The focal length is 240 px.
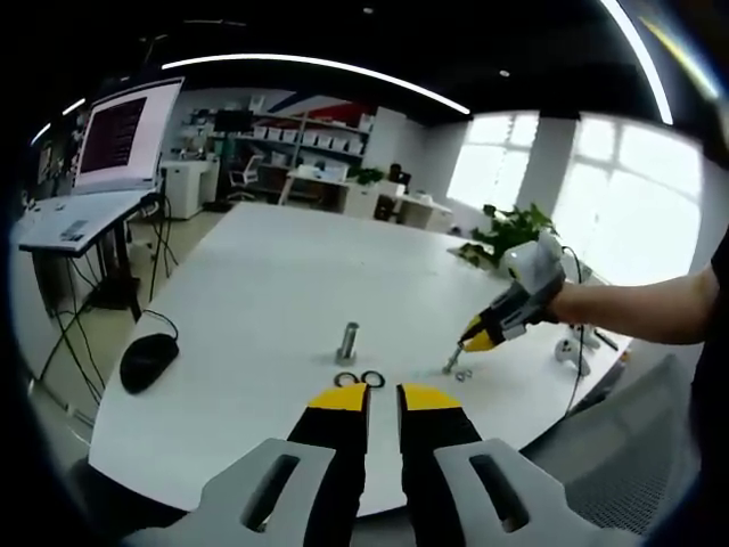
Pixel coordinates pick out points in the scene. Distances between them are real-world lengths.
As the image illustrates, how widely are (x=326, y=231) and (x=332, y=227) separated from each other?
0.268 ft

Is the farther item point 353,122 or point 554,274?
point 353,122

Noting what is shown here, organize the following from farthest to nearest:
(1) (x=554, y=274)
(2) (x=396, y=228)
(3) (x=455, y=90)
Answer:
(3) (x=455, y=90)
(2) (x=396, y=228)
(1) (x=554, y=274)

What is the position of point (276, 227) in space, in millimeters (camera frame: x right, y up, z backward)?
(-367, 180, -793)

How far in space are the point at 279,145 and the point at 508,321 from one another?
18.329 ft

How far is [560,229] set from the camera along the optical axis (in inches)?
80.05

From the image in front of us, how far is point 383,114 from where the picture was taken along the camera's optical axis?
4.71 m

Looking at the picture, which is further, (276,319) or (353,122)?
(353,122)

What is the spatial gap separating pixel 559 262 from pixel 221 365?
1.540 ft

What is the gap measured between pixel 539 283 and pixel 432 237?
41.54 inches

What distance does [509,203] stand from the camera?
2.79 m

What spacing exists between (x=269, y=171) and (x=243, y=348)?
211.66 inches

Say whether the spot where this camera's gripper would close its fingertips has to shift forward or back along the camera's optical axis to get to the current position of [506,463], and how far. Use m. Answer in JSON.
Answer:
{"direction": "back", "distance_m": 0.079}

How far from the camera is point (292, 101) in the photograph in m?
4.11

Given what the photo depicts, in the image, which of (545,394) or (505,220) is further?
(505,220)

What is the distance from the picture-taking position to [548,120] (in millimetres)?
2013

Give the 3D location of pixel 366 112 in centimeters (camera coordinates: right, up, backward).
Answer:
(-30.3, 386.9, -468.1)

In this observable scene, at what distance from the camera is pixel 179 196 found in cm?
222.4

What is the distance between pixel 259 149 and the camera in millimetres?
4270

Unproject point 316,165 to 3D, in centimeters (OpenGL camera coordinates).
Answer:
(-140.4, 248.9, -483.3)

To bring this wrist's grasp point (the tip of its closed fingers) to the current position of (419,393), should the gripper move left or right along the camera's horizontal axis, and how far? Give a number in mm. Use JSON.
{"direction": "right", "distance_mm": 20}

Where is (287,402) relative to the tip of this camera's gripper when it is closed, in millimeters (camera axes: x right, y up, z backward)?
(-110, -103, -128)

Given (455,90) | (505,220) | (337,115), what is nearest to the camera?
(505,220)

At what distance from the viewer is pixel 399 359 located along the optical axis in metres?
0.38

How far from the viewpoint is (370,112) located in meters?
4.71

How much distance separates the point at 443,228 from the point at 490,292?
9.474 ft

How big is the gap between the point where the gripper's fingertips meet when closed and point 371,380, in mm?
222
